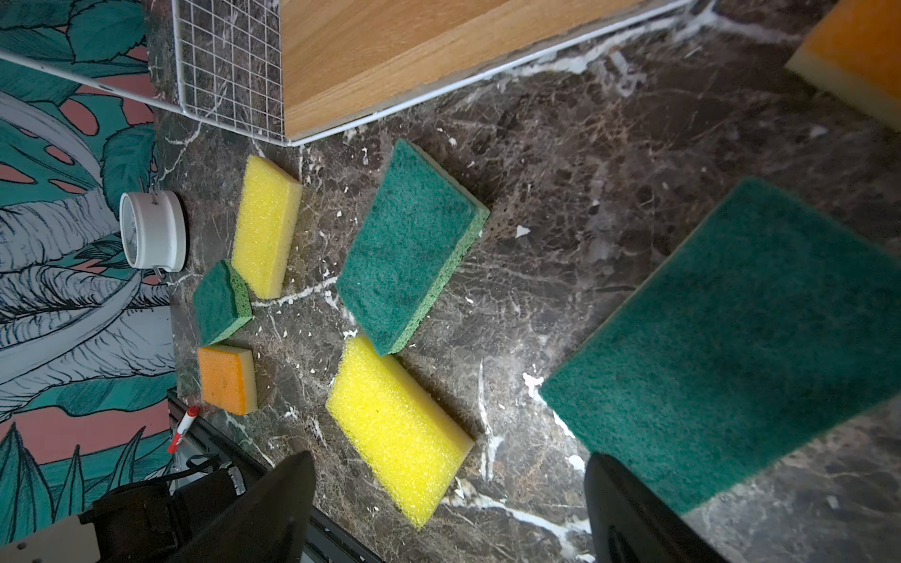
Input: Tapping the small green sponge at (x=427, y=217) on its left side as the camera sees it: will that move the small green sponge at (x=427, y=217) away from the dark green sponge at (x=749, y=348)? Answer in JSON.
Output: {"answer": "no"}
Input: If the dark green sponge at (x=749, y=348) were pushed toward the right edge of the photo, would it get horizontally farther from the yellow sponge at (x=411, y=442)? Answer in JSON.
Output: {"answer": "yes"}
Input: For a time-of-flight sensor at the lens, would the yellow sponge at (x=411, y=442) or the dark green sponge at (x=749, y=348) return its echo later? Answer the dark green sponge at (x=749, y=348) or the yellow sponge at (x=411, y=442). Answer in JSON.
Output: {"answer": "the yellow sponge"}
